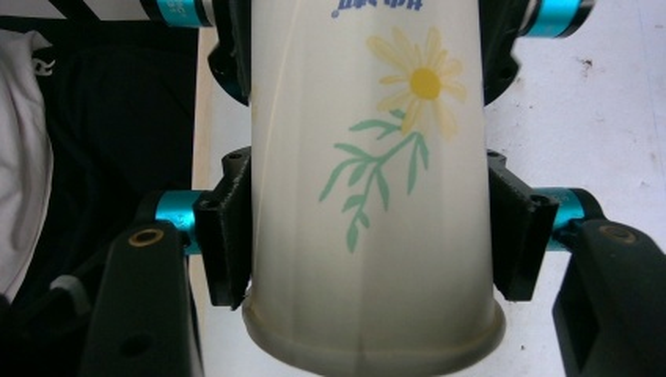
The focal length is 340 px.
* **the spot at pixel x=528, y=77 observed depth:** 9.1 inches
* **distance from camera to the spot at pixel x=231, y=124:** 9.2 inches
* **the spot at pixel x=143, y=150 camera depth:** 14.1 inches
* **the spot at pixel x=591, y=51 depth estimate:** 9.2 inches
